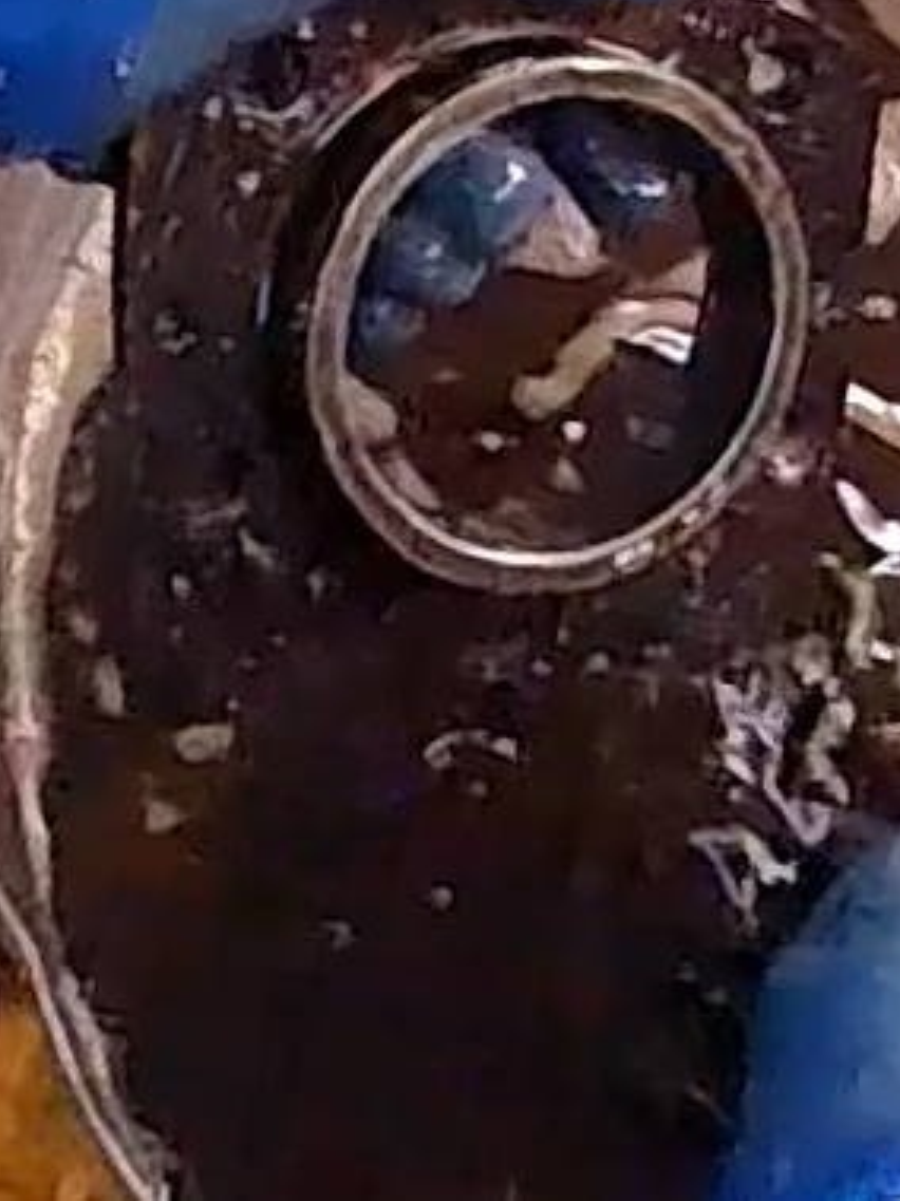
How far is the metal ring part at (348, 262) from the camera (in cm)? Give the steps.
Edge pixels: (554, 51), (554, 593)
True span: about 9.8 cm
Span in the image = 593 - 51 = 542 px
Focal length: about 2050 px
Distance = focal length * true span / span in the image = 2050 * 9.8 / 542 = 37.1 cm
